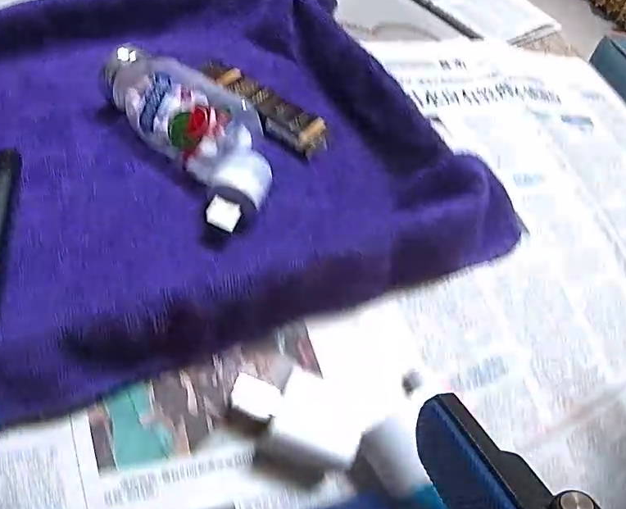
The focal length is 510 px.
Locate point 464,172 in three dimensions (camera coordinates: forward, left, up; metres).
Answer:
(0.216, -0.069, 0.036)

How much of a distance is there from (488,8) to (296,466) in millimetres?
456

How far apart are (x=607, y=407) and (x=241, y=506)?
0.185 meters

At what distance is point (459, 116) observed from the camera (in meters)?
0.311

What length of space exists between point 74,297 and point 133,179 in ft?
0.212

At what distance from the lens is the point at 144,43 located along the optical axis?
272 millimetres

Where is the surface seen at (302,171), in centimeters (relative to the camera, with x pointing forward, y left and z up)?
(24.0, 0.4, 3.9)

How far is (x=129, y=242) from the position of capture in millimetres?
194

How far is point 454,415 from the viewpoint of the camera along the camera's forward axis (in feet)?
0.330

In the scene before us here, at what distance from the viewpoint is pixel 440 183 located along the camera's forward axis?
0.725ft

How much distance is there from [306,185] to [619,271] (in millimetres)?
204

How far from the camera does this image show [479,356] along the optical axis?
0.212 metres

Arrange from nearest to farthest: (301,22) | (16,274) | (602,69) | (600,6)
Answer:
(16,274)
(301,22)
(602,69)
(600,6)

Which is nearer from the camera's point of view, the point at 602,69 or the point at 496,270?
the point at 496,270

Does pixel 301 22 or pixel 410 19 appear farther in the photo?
pixel 410 19

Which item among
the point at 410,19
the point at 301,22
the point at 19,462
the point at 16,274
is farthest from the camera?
the point at 410,19

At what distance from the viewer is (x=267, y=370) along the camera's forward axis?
184 millimetres

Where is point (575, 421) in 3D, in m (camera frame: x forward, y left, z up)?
(0.206, -0.128, -0.076)

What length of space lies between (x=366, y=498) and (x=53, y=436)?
107mm

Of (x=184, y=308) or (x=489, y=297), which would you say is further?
(x=489, y=297)

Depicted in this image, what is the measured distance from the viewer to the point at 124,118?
0.764 feet

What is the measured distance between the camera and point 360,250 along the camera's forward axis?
0.183 meters

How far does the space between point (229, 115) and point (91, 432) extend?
5.29 inches
